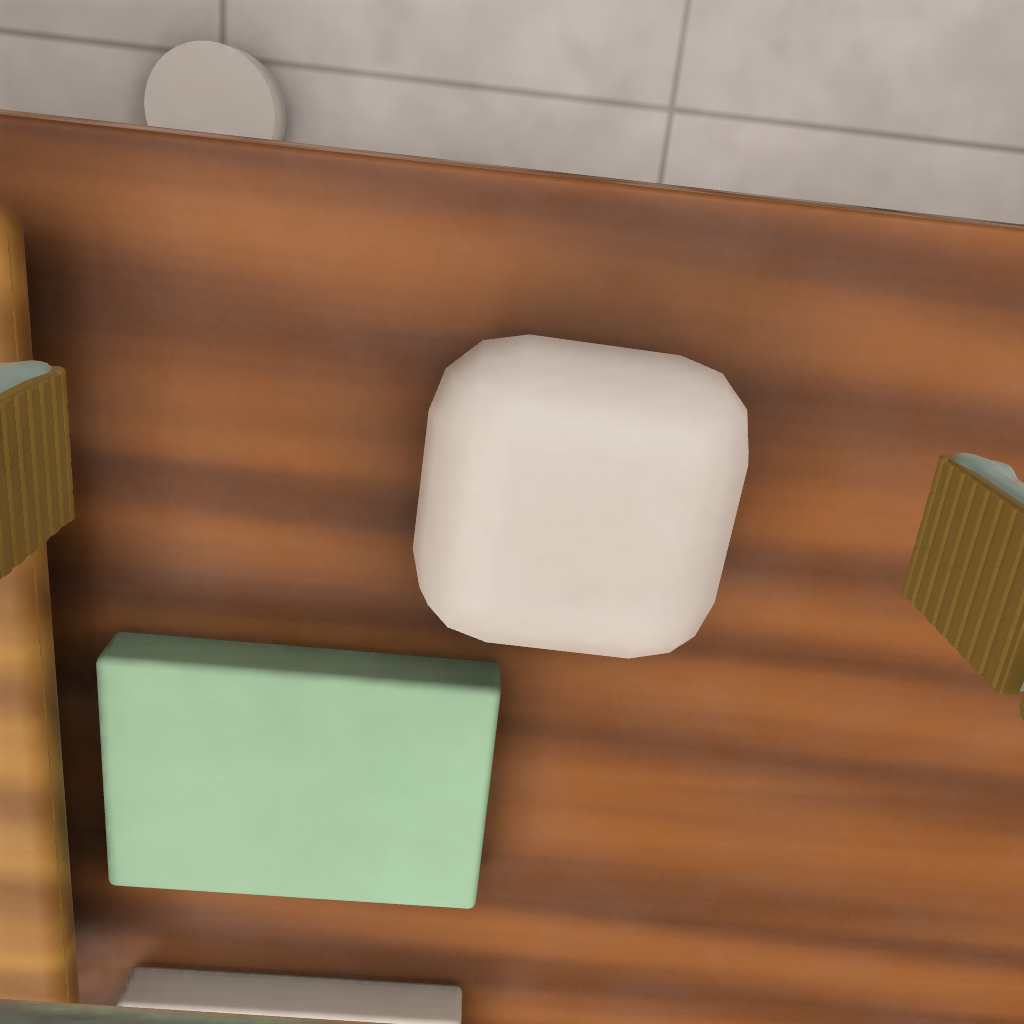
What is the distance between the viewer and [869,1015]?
427 millimetres

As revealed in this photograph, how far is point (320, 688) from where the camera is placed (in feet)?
1.096

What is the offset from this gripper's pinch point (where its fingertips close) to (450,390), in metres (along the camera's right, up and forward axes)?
(-0.016, 0.029, 0.078)

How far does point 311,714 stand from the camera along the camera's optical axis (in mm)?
338

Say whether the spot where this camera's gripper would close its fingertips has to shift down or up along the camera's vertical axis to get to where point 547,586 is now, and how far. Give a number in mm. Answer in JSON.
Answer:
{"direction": "down", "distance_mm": 28}

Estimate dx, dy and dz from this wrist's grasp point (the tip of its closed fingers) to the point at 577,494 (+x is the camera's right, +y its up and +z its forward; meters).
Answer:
(0.020, -0.001, 0.074)

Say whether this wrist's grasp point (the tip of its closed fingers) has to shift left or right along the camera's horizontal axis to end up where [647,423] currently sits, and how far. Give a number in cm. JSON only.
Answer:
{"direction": "right", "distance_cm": 3.9}

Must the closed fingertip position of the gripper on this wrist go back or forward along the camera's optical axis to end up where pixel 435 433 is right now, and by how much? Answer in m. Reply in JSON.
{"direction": "forward", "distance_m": 0.083}

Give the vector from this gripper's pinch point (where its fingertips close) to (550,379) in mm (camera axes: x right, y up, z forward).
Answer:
(12, 32, 71)

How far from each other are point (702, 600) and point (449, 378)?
0.337 feet

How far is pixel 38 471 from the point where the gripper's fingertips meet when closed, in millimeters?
90

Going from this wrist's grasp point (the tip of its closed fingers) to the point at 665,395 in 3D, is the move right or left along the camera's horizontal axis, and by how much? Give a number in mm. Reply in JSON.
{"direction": "right", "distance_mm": 45}

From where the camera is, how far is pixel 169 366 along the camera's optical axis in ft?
1.029

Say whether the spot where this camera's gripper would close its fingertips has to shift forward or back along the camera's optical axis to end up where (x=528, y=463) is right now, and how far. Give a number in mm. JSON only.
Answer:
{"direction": "forward", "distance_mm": 71}

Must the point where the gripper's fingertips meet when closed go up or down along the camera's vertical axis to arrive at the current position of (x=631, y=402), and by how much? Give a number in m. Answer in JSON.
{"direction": "up", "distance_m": 0.025}

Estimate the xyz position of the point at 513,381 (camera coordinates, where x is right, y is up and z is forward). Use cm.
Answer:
(0.0, 3.7, 27.0)

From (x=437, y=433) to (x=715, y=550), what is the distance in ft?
0.298

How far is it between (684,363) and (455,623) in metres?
0.105

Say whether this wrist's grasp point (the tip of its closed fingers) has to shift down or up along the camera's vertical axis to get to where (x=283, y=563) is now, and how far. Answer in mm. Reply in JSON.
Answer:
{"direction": "down", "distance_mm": 24}

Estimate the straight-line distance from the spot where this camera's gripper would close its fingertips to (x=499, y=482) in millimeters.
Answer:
74
